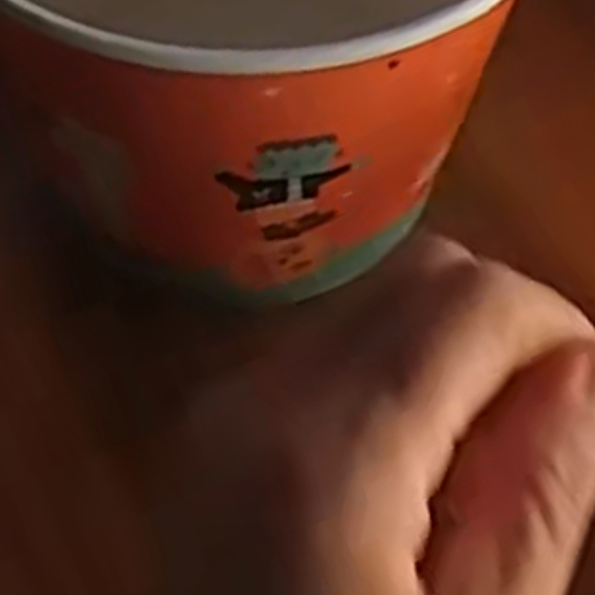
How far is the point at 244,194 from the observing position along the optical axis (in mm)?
328

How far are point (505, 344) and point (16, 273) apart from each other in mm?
218

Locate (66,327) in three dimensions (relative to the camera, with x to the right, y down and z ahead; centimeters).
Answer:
(-6.8, 0.9, 38.9)

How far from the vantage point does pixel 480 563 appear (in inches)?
8.28

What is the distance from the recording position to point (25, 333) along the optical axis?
387 mm

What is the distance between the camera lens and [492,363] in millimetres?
208

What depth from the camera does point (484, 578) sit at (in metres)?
0.210

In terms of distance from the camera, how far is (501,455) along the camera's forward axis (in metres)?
0.215

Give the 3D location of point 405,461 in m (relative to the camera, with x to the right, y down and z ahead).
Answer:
(0.016, 0.025, 0.199)

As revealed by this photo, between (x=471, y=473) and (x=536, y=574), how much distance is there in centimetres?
1.9

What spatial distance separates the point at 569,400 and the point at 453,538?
3.0 cm

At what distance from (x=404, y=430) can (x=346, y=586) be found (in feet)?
0.080

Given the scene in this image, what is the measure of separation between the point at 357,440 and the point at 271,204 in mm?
143

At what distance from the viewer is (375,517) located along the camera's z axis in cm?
19.8

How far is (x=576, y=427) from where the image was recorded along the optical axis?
0.710 ft

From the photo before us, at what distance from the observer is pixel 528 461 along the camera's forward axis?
215mm

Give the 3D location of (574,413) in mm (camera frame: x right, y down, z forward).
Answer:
(46, 19, 217)
